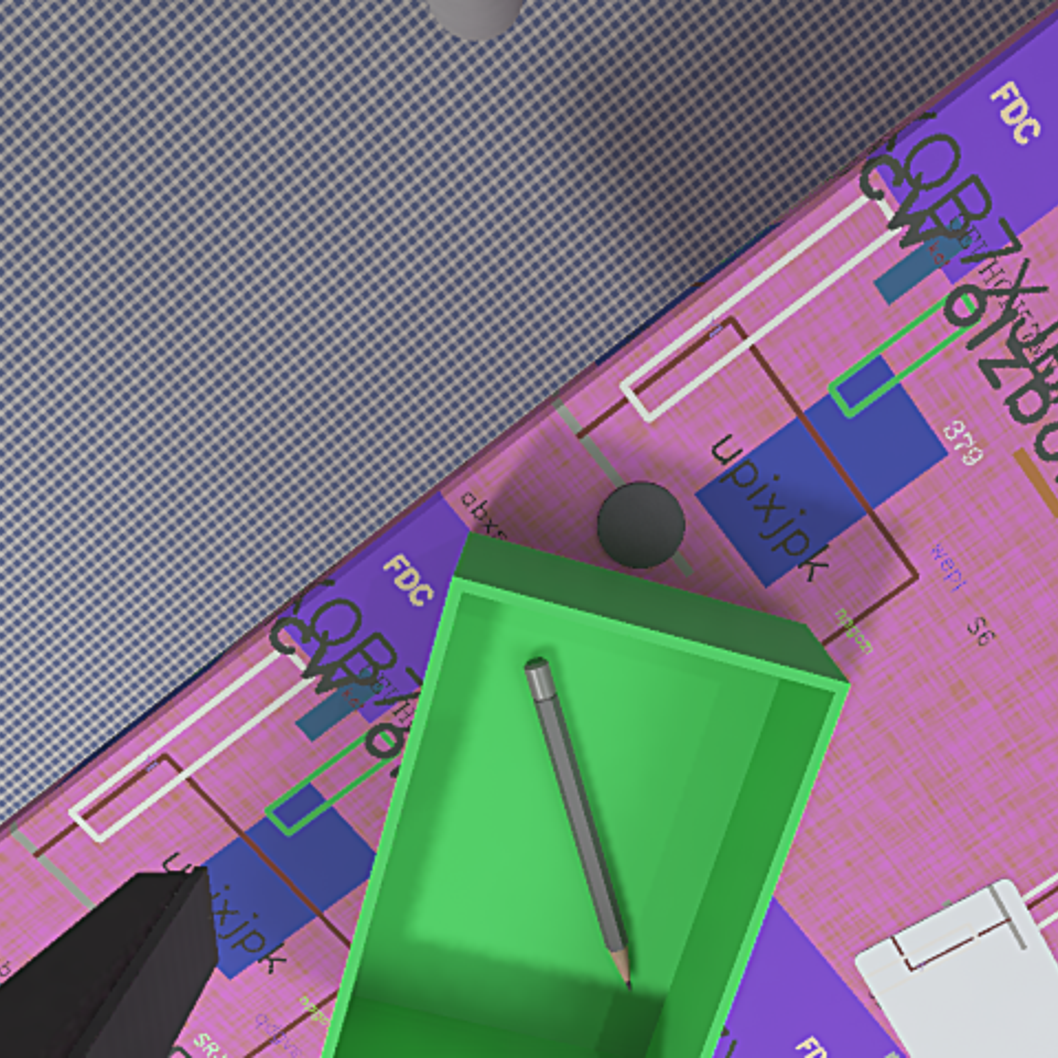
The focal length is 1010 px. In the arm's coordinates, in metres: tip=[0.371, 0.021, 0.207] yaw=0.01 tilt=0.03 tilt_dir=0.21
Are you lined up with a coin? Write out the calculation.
Coin: pixel (640, 525)
Where the gripper would land: (615, 528)
Error right in the picture ≈ 0.007 m
Error up in the picture ≈ 0.001 m
Picture right, in the arm's axes = (cos(yaw), sin(yaw)) = (cos(0.01), sin(0.01)) = (1.000, 0.010)
Picture up, in the arm's axes = (-sin(yaw), cos(yaw)) = (-0.010, 1.000)
Move = error right · picture right + error up · picture up = 0.007 · (1.000, 0.010) + 0.001 · (-0.010, 1.000) = (0.007, 0.001) m
Goal = tip + move = (0.371, 0.021) + (0.007, 0.001) = (0.378, 0.022) m
Length of the move = √(0.007² + 0.001²) = 0.007 m
Lined up (within 0.02 m)? 0.007 < 0.02, so yes
